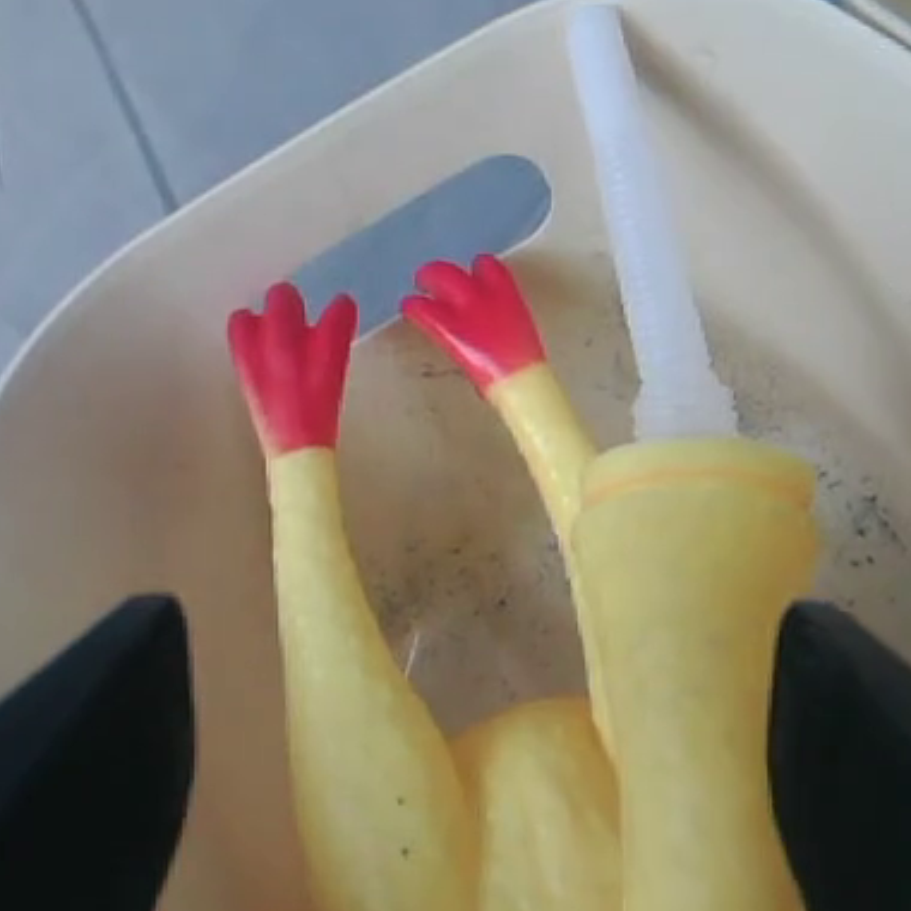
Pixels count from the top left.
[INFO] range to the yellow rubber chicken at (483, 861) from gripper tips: 4 inches.
